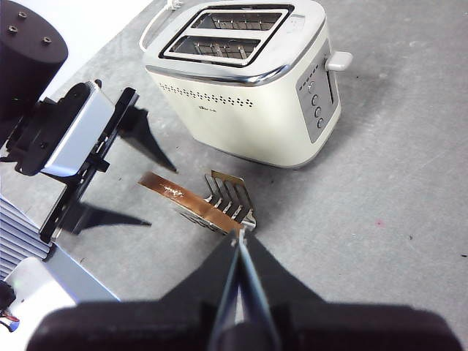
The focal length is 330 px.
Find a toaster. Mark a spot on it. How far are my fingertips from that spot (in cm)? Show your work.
Where the fingertips would meet: at (242, 253), depth: about 12.3 cm
Toaster: at (249, 80), depth: about 35.7 cm
Ahead = object depth - fingertip depth = 35.7 - 12.3 = 23.4 cm
Right of the fingertips: about 1.0 cm
Down from the fingertips: about -13.1 cm
Distance = sqrt(ahead^2 + right^2 + down^2) = sqrt(23.4^2 + 1.0^2 + (-13.1)^2) = 26.8 cm
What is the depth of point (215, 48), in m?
0.436
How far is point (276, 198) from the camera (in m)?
0.467
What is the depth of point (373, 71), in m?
0.545
